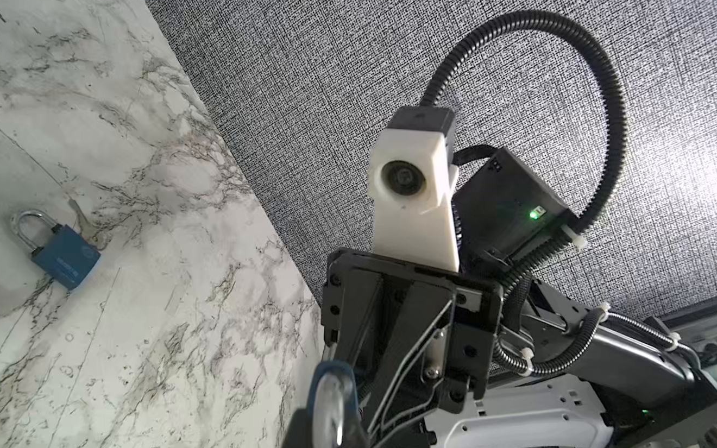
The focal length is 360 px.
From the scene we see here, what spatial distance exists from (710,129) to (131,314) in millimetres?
833

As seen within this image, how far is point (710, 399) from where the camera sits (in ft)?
1.214

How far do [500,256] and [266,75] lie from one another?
522 millimetres

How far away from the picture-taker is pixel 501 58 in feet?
1.990

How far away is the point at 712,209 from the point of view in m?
0.664

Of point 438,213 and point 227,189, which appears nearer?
point 438,213

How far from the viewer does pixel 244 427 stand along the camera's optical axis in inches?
14.74

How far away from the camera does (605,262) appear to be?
27.70 inches

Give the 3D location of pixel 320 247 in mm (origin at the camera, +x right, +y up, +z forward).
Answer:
(-79, -45, 723)

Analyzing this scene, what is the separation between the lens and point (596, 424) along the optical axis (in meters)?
0.414

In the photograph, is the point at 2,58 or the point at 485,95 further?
the point at 485,95

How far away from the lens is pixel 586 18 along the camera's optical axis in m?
0.585

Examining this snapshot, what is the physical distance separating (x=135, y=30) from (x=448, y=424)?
62.1 cm

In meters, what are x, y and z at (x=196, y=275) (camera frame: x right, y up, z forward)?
(-0.186, -0.055, 0.398)

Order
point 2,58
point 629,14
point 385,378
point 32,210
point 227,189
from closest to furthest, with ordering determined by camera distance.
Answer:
point 385,378 < point 32,210 < point 2,58 < point 227,189 < point 629,14

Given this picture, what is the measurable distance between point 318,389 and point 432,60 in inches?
23.85

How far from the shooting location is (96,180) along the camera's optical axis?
0.320 m

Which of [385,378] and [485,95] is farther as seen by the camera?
[485,95]

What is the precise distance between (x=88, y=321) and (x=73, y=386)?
0.046 meters

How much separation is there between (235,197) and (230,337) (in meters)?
0.219

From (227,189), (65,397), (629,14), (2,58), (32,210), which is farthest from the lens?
(629,14)

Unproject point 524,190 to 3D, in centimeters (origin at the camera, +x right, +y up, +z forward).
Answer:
(10.4, 2.0, 24.5)

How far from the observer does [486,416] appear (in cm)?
42.5
